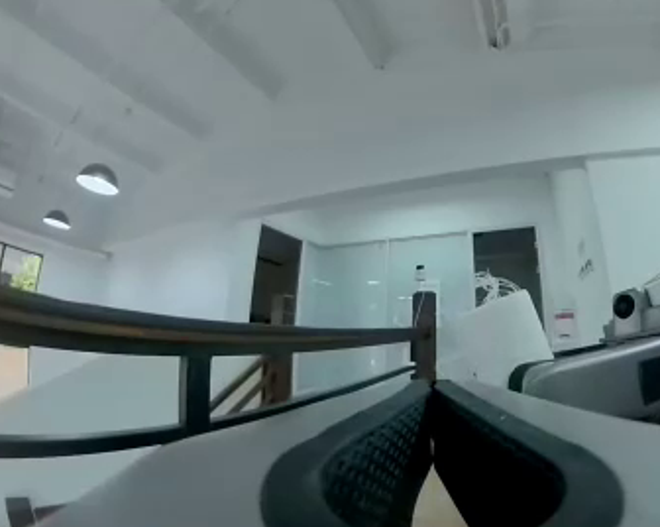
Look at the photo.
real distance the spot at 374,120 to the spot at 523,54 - 1731 mm.
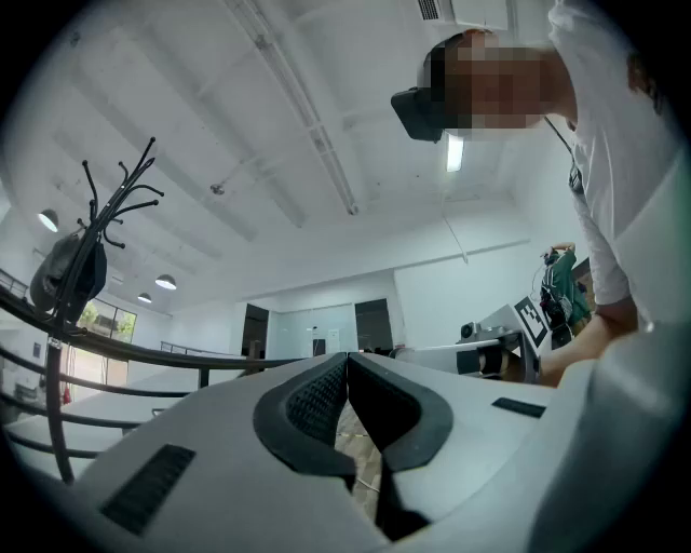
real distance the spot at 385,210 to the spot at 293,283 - 2459 mm.
